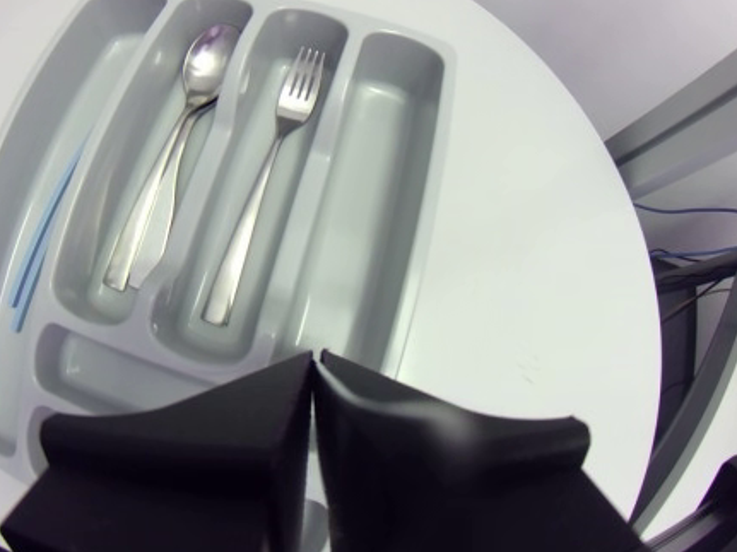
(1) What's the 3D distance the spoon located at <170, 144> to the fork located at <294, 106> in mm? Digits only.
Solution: 88
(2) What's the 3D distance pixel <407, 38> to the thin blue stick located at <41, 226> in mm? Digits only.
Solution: 284
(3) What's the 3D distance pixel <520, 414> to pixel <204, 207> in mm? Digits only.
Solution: 256
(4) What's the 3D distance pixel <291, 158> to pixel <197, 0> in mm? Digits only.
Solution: 134
